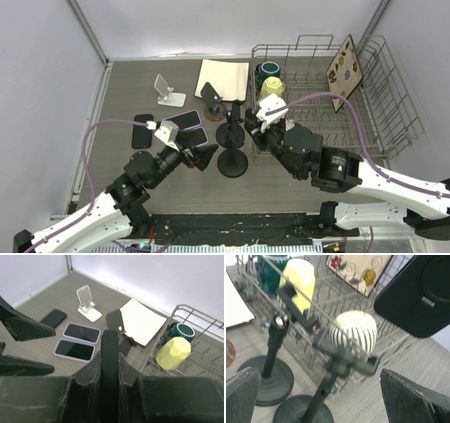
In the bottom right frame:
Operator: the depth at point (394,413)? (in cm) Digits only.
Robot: 12.4
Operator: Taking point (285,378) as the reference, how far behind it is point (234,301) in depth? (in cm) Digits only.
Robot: 9.7
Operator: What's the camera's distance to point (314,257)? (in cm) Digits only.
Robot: 83.0
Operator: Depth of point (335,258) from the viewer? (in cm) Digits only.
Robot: 71.6
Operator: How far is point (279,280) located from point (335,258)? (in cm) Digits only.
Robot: 29.0
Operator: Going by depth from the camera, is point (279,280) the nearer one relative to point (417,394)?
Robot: No
